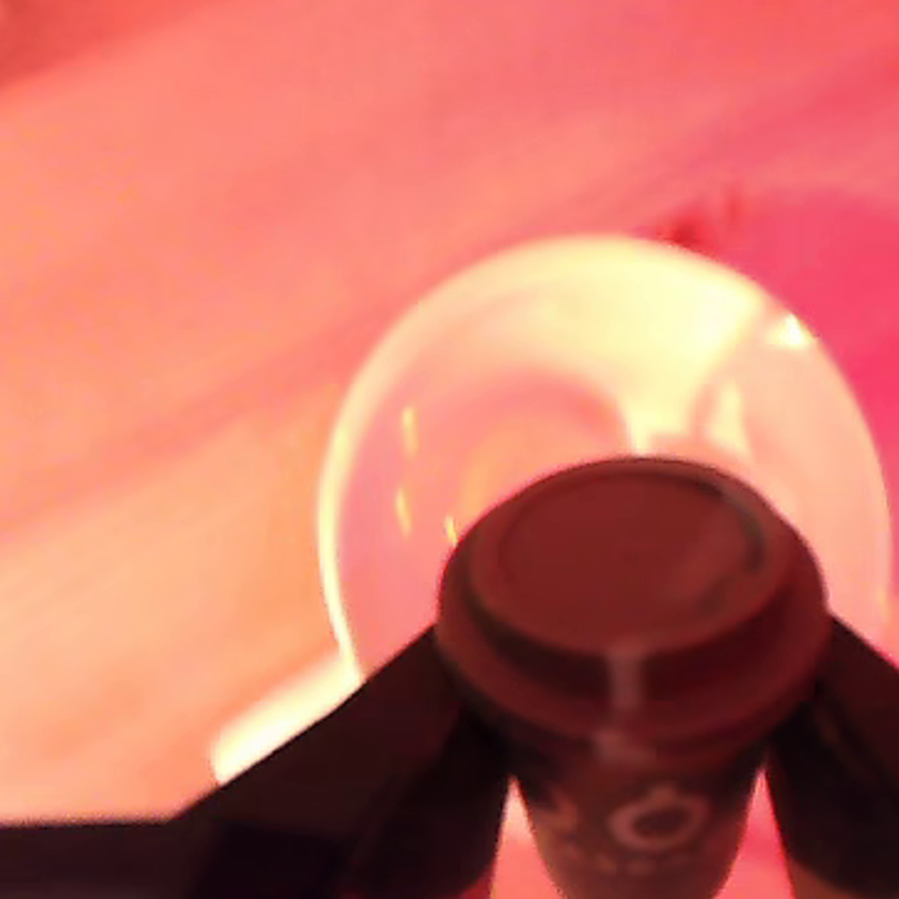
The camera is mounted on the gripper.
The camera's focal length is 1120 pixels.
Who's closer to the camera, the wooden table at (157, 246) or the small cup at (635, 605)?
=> the small cup
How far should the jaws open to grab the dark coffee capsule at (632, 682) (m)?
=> 0.029 m
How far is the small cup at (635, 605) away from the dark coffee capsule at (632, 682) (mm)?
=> 6 mm
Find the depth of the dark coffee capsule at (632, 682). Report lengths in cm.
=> 8.5 cm
